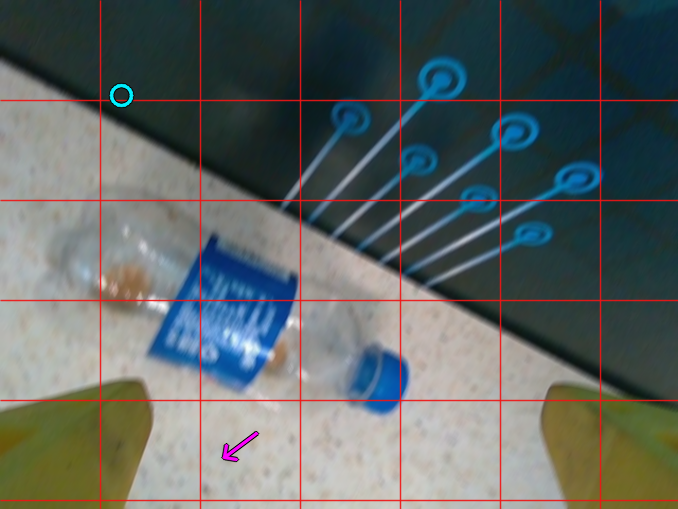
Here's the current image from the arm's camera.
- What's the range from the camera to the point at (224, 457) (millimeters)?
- around 190 millimeters
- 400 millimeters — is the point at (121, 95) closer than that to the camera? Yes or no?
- yes
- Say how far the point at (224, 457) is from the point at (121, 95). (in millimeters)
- around 183 millimeters
